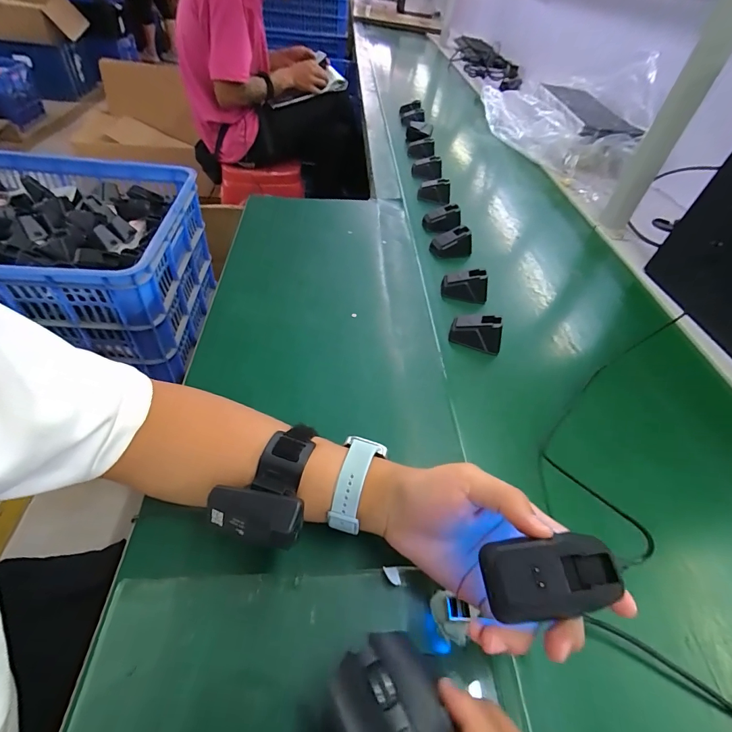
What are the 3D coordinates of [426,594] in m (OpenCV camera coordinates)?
(0.046, 0.176, 0.299)

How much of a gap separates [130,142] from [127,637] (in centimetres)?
245.0

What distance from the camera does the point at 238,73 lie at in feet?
3.827

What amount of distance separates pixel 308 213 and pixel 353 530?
597 millimetres

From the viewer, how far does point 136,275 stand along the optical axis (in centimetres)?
60.7

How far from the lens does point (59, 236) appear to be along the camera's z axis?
0.697 meters

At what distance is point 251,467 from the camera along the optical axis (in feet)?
0.996

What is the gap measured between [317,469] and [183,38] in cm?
145.6

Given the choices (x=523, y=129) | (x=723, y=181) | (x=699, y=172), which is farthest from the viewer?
(x=523, y=129)

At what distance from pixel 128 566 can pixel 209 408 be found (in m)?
0.132

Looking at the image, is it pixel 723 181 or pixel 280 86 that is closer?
pixel 723 181

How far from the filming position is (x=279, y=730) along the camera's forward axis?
50.1 cm

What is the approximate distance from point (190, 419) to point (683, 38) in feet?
4.011

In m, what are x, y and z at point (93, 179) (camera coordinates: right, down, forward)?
(-0.575, -0.394, 0.821)

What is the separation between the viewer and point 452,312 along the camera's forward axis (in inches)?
21.69

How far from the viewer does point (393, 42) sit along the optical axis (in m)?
2.127

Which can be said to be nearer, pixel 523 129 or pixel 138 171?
pixel 138 171

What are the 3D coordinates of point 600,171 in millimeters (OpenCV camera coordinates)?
(583, -483, 967)

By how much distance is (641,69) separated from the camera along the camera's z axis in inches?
39.55

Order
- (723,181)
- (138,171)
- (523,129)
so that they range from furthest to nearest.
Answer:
1. (523,129)
2. (138,171)
3. (723,181)

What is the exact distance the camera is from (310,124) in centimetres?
148.6

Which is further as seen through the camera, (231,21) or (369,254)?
(231,21)

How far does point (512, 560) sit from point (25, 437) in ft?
0.951
